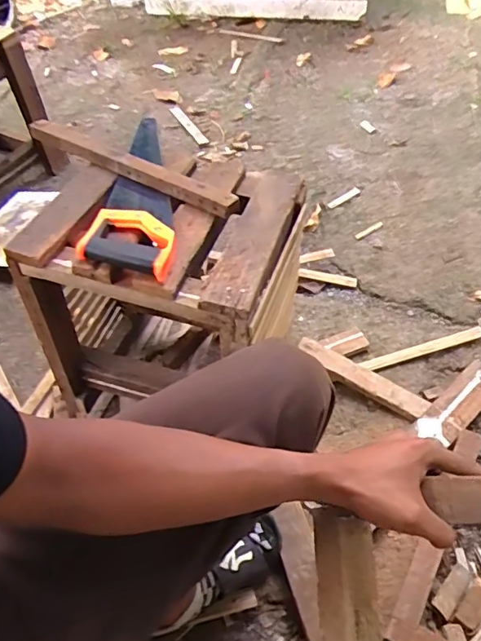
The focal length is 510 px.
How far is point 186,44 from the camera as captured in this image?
211.1 cm

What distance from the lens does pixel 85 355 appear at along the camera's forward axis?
90.6 cm

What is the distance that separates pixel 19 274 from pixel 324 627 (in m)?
0.561

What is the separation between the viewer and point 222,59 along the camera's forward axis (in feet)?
6.475

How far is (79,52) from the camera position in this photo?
6.917 feet

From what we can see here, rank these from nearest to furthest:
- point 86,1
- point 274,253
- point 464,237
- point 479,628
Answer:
point 274,253, point 479,628, point 464,237, point 86,1

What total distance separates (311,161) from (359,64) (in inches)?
23.62

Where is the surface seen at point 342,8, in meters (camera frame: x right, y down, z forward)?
(0.395, -1.206, 1.946)

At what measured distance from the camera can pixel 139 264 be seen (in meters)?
0.638

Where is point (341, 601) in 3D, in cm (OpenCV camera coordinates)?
(9.1, 25.2, 46.2)

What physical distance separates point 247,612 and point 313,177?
1110 mm

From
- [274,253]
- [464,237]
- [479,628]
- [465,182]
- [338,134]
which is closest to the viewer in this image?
[274,253]

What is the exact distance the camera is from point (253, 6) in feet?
6.887

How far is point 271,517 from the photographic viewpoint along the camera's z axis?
805 mm

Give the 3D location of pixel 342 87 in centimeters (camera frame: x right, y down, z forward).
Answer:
(35.9, -81.9, 177.5)

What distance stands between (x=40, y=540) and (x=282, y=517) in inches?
18.37

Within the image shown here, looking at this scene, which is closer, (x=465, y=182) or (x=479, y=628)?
(x=479, y=628)

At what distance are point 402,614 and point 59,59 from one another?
7.339 ft

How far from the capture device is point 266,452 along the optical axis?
44.4 cm

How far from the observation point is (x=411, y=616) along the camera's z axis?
2.303 ft

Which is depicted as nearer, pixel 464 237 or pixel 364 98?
pixel 464 237

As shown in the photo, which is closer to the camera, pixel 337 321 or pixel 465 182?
pixel 337 321

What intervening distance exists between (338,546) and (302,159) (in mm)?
1274
